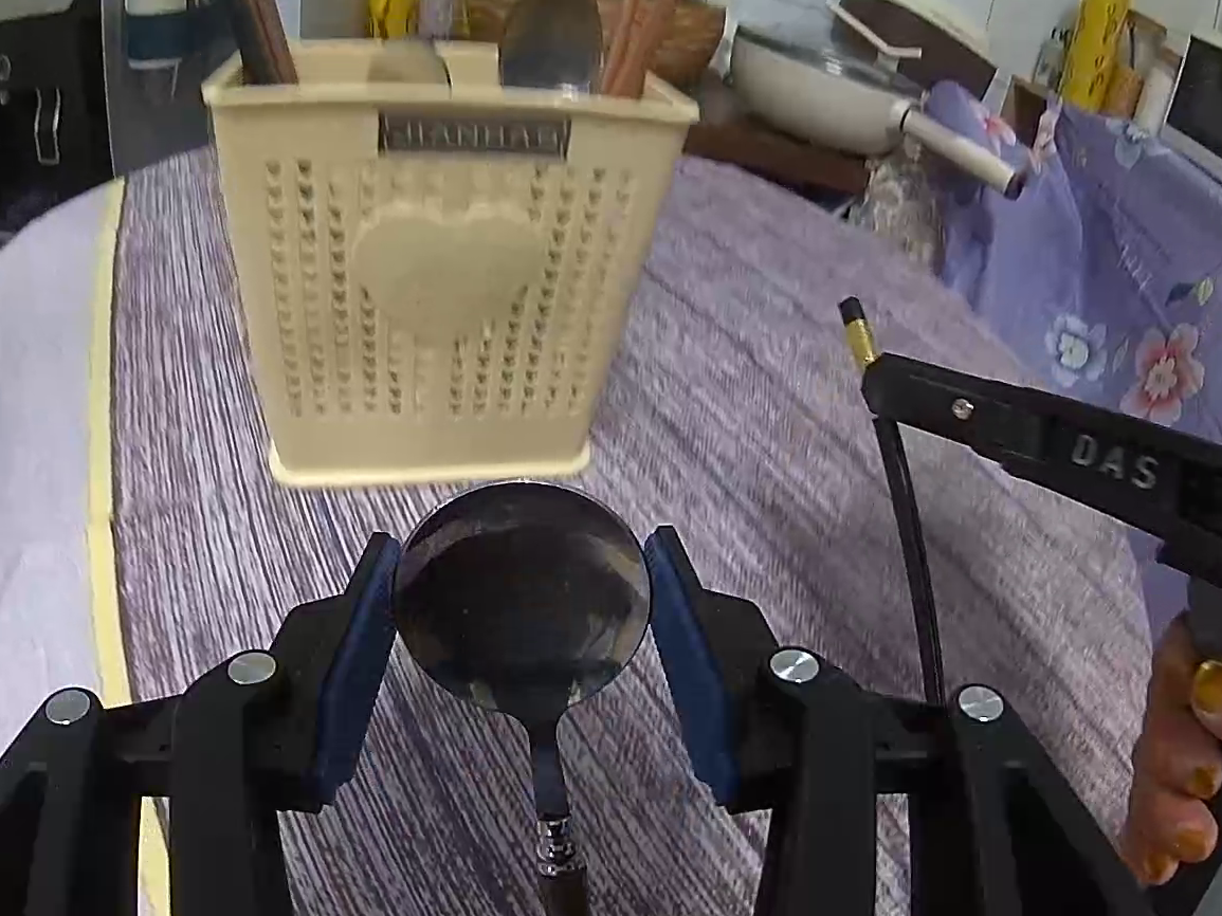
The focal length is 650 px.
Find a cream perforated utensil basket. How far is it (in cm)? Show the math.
Pixel: (441, 252)
Edges: (236, 265), (643, 255)
Size in pixels = √((643 − 236)² + (265 − 255)²) = 407 px
True size ≈ 12.7 cm
Depth = focal length × true size / size in pixels = 650 × 12.7 / 407 = 20.3 cm
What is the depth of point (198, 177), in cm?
46.0
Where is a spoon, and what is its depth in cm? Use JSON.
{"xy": [552, 33], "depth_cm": 20.5}
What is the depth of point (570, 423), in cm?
25.2
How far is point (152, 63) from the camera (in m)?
0.608
